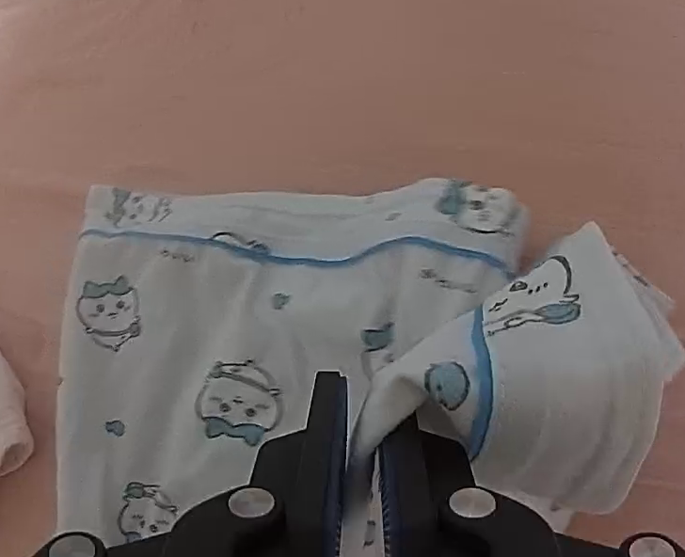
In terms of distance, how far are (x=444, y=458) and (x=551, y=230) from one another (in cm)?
17.2

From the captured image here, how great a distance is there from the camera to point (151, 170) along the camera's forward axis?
32.6 cm

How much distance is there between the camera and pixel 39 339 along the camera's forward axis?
1.024 ft

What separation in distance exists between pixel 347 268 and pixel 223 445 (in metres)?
0.097

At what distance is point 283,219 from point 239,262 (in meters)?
0.030

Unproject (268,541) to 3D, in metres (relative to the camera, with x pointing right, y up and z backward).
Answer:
(-0.011, -0.039, -0.079)

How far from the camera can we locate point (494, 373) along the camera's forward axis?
11.4 cm

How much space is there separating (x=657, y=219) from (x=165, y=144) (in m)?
0.270

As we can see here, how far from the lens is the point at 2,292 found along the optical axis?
33.6 centimetres

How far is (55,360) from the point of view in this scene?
0.303 meters

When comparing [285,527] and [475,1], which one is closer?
[285,527]

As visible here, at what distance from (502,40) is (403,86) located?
2.36 inches

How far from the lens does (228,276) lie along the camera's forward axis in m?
0.273

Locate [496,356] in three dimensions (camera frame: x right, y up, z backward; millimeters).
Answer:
(31, -16, -116)

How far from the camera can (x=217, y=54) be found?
341 millimetres

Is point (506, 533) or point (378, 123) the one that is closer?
point (506, 533)

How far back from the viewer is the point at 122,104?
354mm

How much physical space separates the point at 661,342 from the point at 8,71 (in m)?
0.511

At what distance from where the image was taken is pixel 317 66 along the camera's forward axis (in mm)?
313

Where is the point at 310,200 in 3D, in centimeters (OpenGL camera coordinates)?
(-1.5, 3.8, -28.1)

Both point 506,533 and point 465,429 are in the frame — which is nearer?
point 506,533

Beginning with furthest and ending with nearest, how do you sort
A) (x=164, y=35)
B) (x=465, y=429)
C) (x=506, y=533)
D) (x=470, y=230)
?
(x=164, y=35)
(x=470, y=230)
(x=465, y=429)
(x=506, y=533)

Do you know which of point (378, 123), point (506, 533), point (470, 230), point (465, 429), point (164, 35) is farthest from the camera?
point (164, 35)
